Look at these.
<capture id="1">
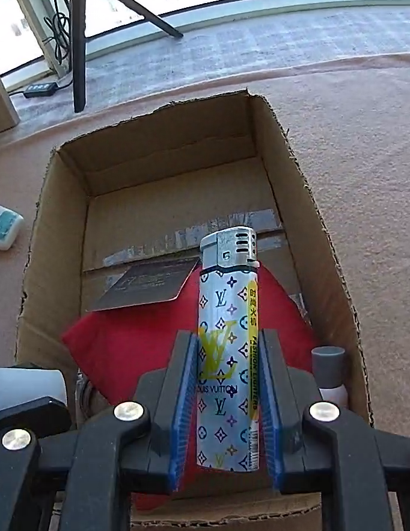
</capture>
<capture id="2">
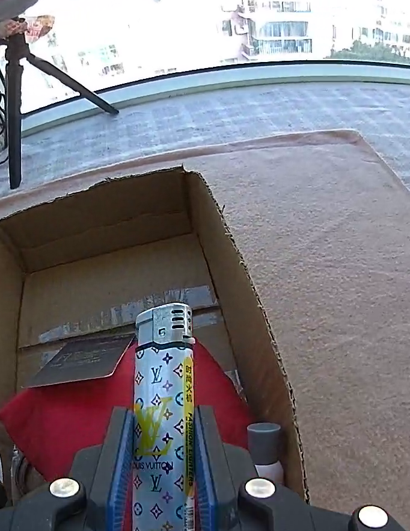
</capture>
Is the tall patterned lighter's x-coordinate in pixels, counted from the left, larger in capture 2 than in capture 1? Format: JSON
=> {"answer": "no"}
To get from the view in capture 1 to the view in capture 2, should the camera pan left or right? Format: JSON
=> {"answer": "right"}
